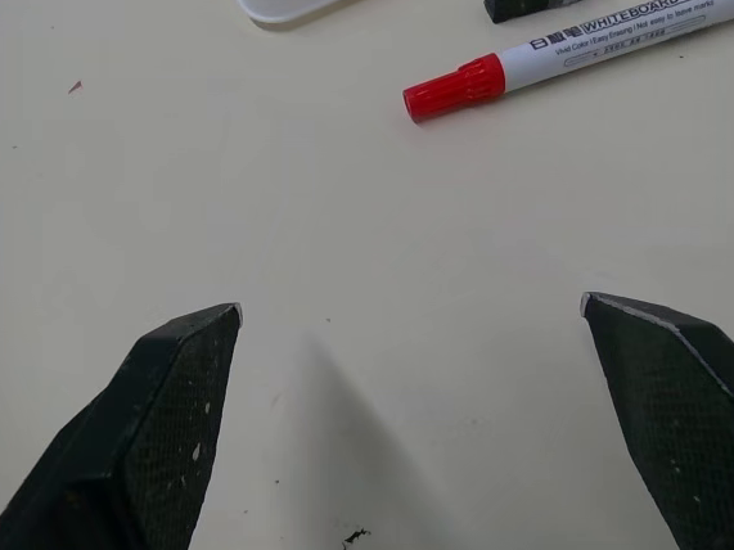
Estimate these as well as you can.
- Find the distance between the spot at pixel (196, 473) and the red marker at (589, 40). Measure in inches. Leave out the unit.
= 6.3
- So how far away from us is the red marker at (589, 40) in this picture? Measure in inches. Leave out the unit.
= 6.0
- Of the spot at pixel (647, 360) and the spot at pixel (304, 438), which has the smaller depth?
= spot at pixel (647, 360)
